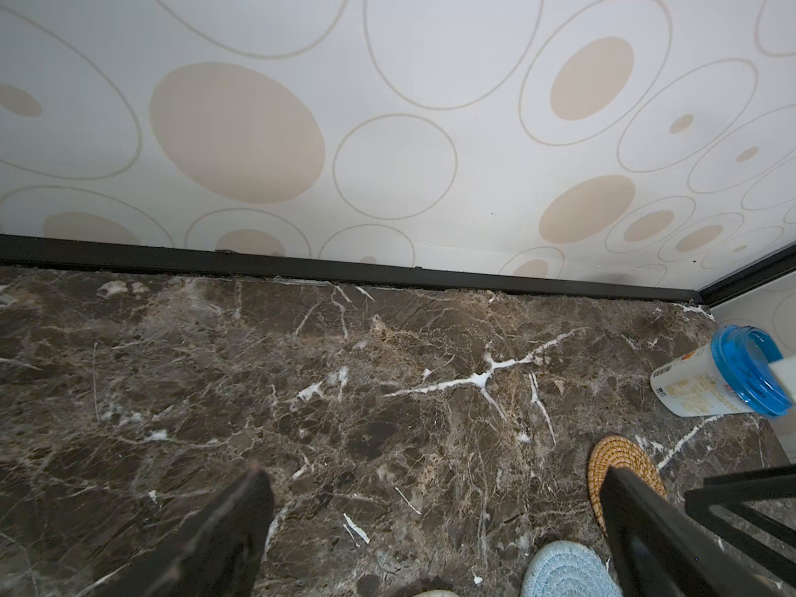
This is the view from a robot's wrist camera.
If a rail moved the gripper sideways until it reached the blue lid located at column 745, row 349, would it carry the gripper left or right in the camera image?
right
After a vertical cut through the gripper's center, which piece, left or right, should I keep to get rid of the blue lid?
left
